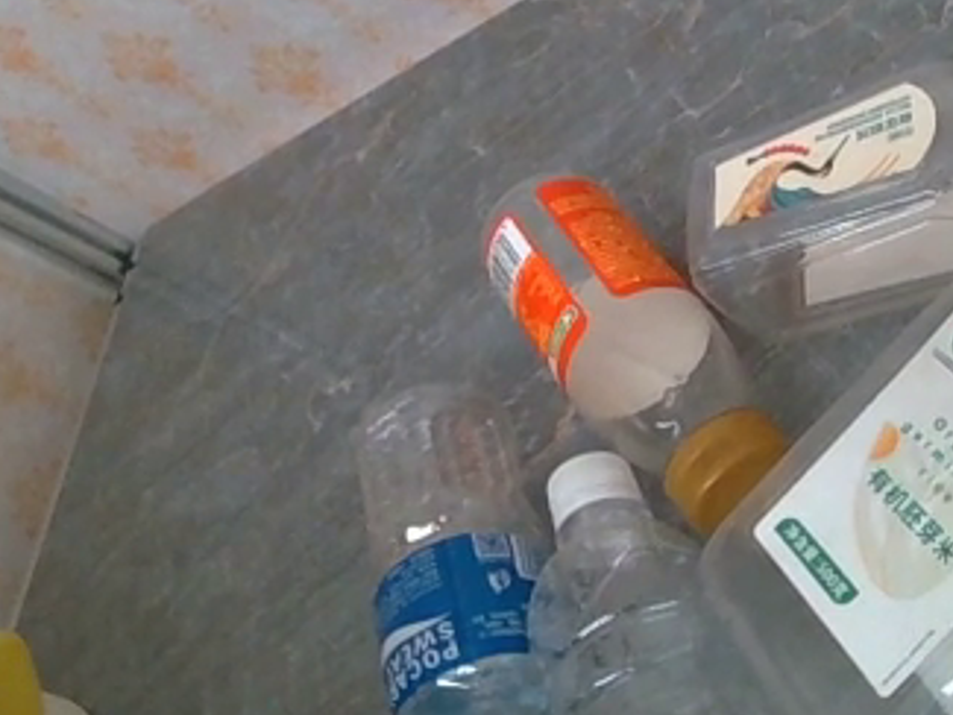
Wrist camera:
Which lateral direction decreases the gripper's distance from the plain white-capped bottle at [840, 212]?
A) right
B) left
A)
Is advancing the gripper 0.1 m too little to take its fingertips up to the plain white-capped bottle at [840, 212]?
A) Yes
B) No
A)
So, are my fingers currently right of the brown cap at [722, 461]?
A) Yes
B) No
B)
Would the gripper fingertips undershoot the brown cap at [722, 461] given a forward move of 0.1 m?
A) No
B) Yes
B)
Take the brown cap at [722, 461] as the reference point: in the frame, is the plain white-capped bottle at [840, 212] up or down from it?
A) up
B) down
A)
